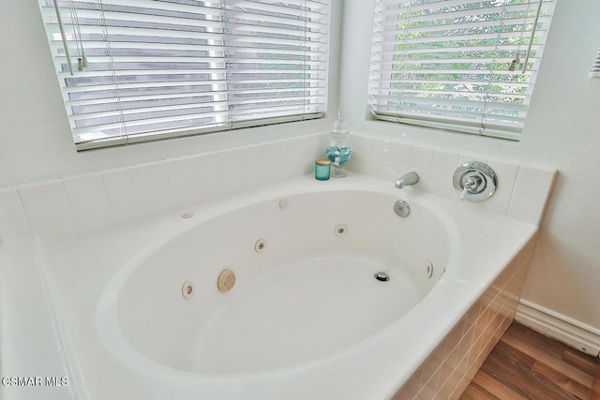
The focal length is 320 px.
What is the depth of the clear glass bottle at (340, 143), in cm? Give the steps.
Endpoints: (341, 111), (333, 177)
Real size: about 37.0 cm
Apparent size = sqrt((341 - 333)^2 + (177 - 111)^2) = 66 px
Distance = focal length * real size / apparent size = 320 * 37.0 / 66 = 179.4 cm
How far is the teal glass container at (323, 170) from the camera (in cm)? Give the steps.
Endpoints: (322, 158), (322, 180)
Real size: about 11.9 cm
Apparent size = 180 - 158 = 22 px
Distance = focal length * real size / apparent size = 320 * 11.9 / 22 = 173.1 cm
